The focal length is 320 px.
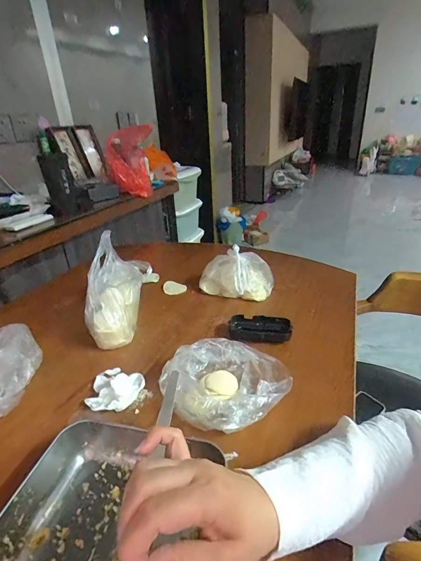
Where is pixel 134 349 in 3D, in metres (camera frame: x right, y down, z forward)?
(-0.135, 0.123, 0.568)

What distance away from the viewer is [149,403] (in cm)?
45.5

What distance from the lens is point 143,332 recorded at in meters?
0.608

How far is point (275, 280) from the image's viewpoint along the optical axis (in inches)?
29.80

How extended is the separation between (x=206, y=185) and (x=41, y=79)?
1.666 metres

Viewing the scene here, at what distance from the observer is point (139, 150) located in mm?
1302

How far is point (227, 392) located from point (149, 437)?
0.203 meters

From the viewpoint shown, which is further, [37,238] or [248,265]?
[37,238]

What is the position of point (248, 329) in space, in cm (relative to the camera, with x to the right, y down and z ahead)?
(6.9, 9.0, 58.6)

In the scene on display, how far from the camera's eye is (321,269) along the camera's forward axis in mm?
823

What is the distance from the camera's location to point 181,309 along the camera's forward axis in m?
0.678

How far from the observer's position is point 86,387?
19.35 inches

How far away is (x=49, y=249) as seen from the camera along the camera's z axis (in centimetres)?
94.5

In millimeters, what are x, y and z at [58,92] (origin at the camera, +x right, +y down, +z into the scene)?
(-635, -783, 1329)

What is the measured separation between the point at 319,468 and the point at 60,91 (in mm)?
1612

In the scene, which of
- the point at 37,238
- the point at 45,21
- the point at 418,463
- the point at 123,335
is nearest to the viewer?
the point at 418,463

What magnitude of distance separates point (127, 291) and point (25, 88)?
42.36 inches

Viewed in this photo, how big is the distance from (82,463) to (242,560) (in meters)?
0.228

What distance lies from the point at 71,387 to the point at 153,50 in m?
1.978

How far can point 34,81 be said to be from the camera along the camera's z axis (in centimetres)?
119.8

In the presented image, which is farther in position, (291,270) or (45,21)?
(45,21)

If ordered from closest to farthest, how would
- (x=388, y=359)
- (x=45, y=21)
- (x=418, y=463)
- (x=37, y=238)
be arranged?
(x=418, y=463) < (x=37, y=238) < (x=45, y=21) < (x=388, y=359)

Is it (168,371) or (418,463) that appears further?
(168,371)
